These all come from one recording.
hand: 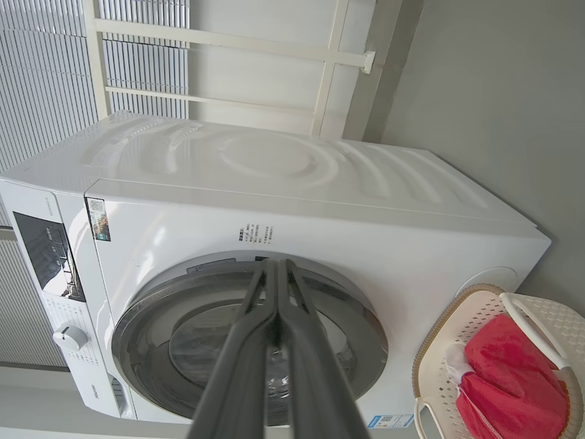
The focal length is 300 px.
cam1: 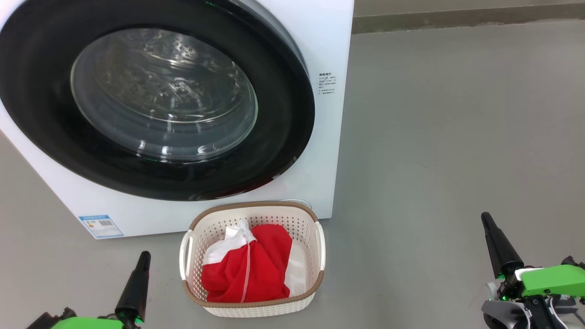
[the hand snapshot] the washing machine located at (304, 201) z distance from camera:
0.43 m
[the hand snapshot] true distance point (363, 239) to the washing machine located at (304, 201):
0.10 m
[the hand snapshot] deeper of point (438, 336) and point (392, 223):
point (438, 336)
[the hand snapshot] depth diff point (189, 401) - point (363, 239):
0.14 m
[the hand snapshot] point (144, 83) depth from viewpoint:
1.07 m
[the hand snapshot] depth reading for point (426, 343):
0.54 m
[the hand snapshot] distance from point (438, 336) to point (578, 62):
0.48 m
